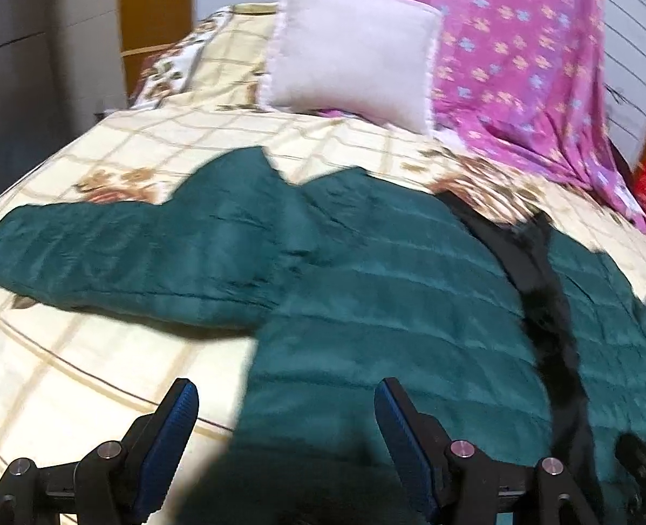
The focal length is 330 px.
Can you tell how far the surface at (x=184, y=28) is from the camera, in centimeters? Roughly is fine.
89
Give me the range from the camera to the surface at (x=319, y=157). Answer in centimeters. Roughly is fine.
47
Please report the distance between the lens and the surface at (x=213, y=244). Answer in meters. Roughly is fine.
0.21
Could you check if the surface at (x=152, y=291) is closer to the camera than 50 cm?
yes
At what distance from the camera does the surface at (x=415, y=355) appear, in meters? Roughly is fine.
0.20
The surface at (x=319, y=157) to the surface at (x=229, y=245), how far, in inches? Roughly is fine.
12
